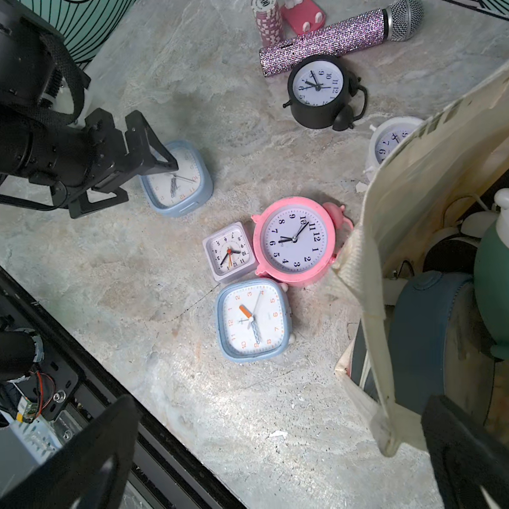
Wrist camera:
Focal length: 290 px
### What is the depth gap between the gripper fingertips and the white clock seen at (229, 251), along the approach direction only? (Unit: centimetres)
Moving straight along its axis, the tool tip reaches the level of the white clock seen at (229, 251) after 28.9 centimetres.

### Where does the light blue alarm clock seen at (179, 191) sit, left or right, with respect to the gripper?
Compared with the jaws, the light blue alarm clock seen at (179, 191) is off to the left.

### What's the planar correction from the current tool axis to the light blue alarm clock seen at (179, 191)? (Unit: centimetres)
To center the light blue alarm clock seen at (179, 191) on the tool axis, the gripper moves 14.3 centimetres left and 3.5 centimetres down.

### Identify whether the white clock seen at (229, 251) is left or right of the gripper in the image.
From the hand's current position, the white clock seen at (229, 251) is to the left.

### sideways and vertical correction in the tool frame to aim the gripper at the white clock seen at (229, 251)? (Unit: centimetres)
The sideways and vertical offset from the gripper's axis to the white clock seen at (229, 251) is 6.5 centimetres left and 9.3 centimetres down.

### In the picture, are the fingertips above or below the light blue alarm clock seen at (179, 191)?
The fingertips appear below the light blue alarm clock seen at (179, 191) in the picture.

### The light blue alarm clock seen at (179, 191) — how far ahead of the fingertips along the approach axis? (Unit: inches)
Along the tool axis, the light blue alarm clock seen at (179, 191) sits beyond the tool tip by 13.9 inches.

